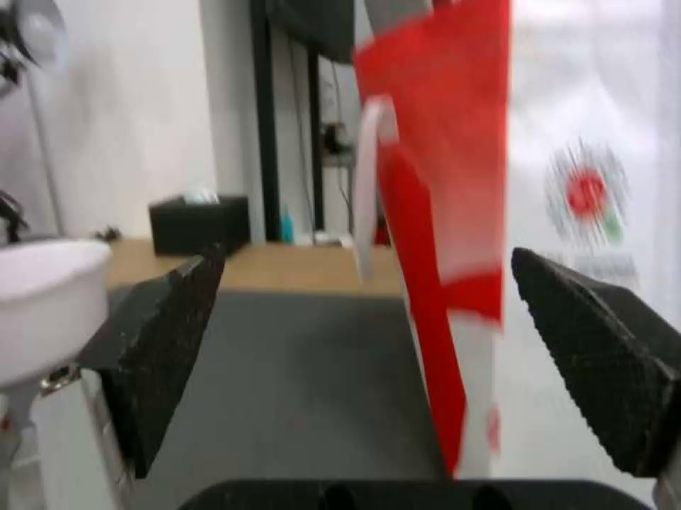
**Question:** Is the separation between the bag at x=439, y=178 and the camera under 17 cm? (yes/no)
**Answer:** no

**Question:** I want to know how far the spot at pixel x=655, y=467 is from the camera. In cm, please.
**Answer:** 7

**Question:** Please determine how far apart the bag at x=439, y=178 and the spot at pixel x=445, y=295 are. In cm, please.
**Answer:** 7

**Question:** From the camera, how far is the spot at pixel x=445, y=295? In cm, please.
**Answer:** 26

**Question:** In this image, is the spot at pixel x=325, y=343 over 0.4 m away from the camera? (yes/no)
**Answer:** yes

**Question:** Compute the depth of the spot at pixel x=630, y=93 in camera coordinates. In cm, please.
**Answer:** 20

